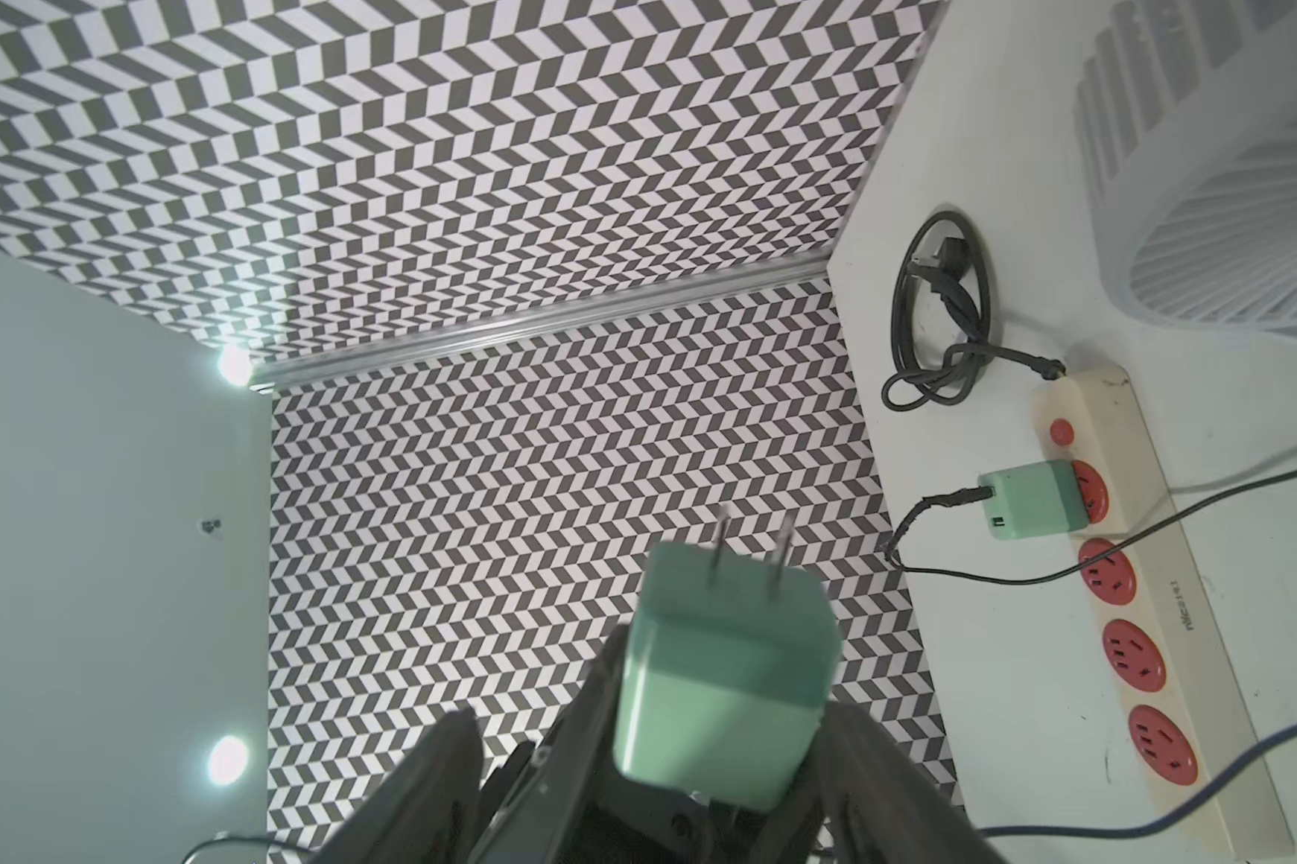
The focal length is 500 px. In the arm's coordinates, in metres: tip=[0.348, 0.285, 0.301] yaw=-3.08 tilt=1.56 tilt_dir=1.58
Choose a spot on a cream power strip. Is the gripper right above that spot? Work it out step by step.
Cream power strip: at (1174, 590)
Spot straight below the gripper: right of the picture
Error right in the picture ~ 0.138 m, ignoring height (the point only appears left of the landing spot because of the viewpoint)
Error up in the picture ~ -0.146 m
Picture right, in the arm's axes = (cos(yaw), sin(yaw)) = (cos(-3.08), sin(-3.08)) = (-0.998, -0.062)
Picture up, in the arm's axes = (-sin(yaw), cos(yaw)) = (0.062, -0.998)
Move = error right * picture right + error up * picture up = 0.138 * (-0.998, -0.062) + (-0.146) * (0.062, -0.998) = (-0.147, 0.137) m
Goal = tip + move = (0.348, 0.285) + (-0.147, 0.137) = (0.201, 0.422) m
Distance to move = sqrt((-0.147)**2 + 0.137**2) = 0.201 m
Lined up (within 0.02 m)? 0.201 >= 0.02, so no
